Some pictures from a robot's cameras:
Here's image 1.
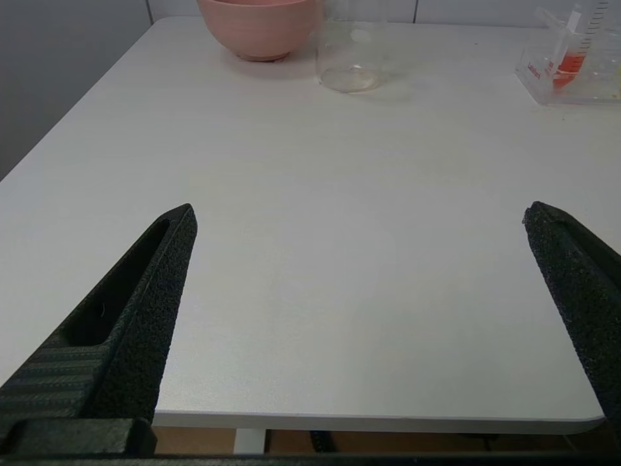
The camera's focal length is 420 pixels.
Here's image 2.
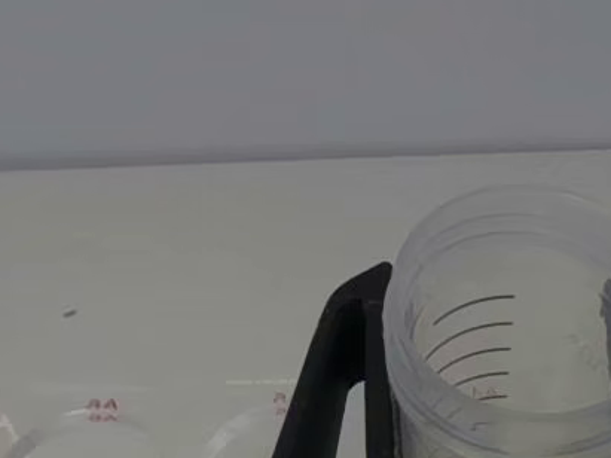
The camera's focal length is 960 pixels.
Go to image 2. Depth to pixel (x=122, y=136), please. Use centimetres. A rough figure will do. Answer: 38 cm
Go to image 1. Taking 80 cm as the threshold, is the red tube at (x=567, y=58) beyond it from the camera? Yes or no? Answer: no
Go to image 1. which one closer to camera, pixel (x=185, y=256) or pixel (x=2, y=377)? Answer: pixel (x=185, y=256)
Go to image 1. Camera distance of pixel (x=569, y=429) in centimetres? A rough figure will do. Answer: 21 cm
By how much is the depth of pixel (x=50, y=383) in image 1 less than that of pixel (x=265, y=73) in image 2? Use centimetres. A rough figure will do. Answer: 29 cm
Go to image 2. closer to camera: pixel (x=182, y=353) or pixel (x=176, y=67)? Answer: pixel (x=182, y=353)
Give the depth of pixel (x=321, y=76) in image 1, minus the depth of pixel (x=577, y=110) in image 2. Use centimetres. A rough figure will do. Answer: 12 cm
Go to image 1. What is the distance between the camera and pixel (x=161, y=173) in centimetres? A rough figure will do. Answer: 36 cm
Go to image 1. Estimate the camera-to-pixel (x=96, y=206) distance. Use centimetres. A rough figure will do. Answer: 33 cm
